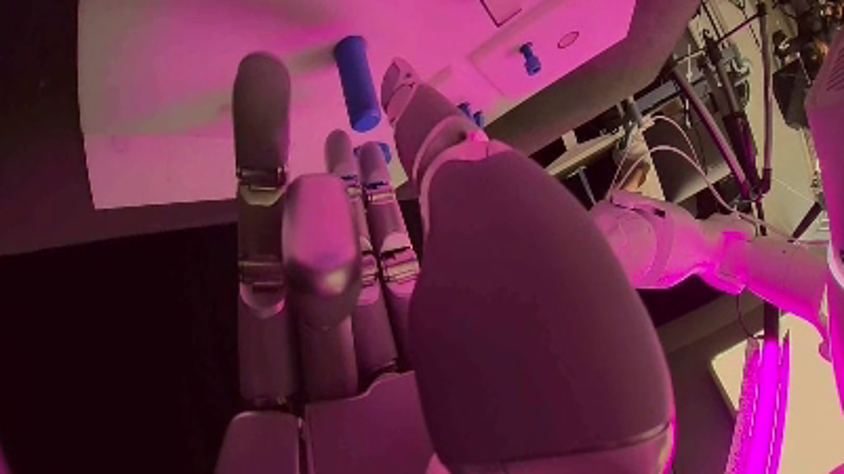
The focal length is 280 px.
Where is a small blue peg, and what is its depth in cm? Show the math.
Position in the image: (356, 81)
Edge pixels: (346, 36), (367, 131)
Apparent size = sqrt((367 - 346)^2 + (131 - 36)^2) = 97 px
Actual size: about 4.6 cm
Distance from the camera = focal length * actual size / apparent size = 280 * 4.6 / 97 = 13.3 cm
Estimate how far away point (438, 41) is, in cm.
18.0
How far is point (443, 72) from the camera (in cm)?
21.5
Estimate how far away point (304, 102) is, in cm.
16.9
